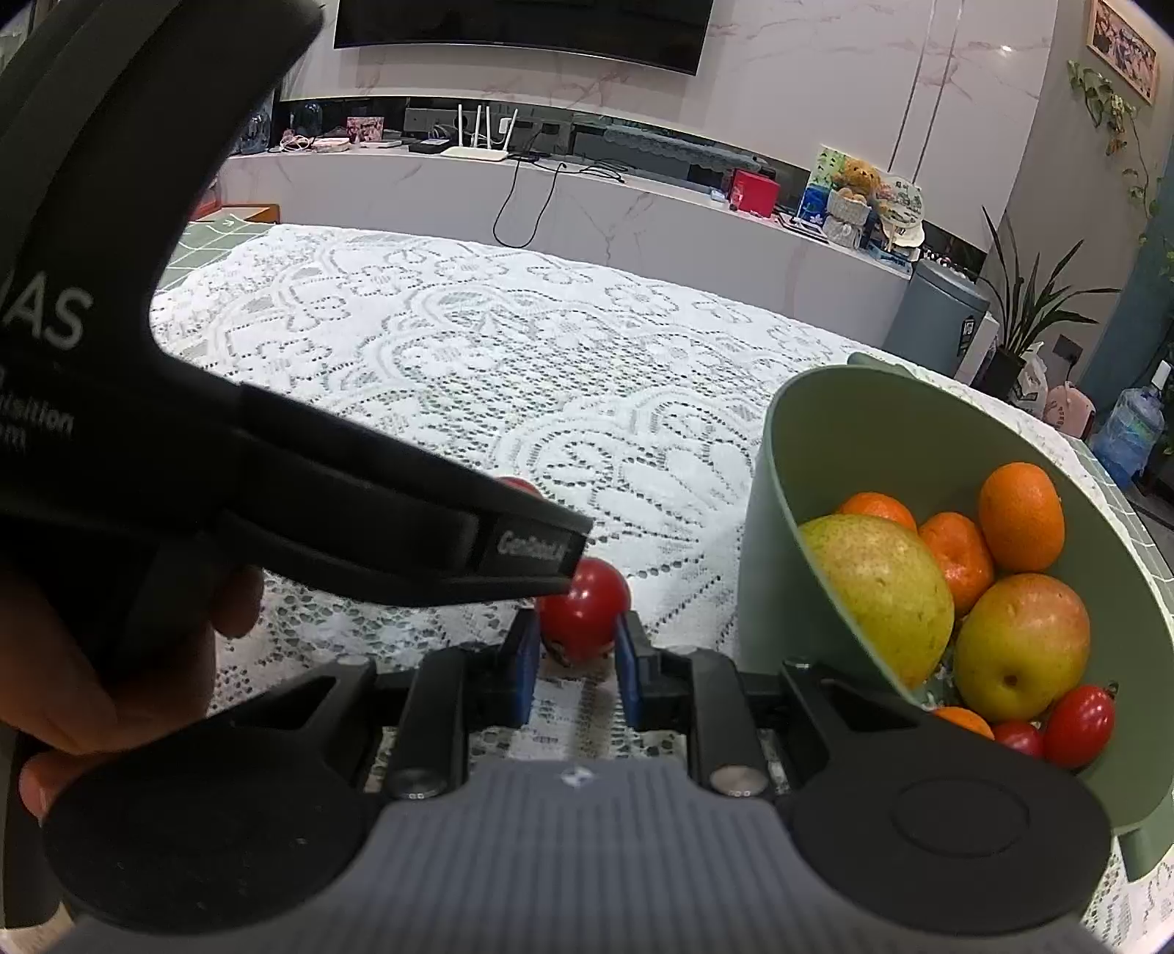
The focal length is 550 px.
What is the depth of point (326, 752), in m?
0.061
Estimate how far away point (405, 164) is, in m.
1.432
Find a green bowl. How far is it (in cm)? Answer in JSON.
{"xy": [845, 428], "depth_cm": 20.1}
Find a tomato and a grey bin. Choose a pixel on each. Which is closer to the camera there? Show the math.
Tomato: at (577, 624), depth ≈ 14.1 cm
Grey bin: at (939, 312), depth ≈ 123.7 cm
Comparison: 14.1 < 123.7
Closer to the camera: tomato
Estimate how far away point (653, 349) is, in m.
0.359
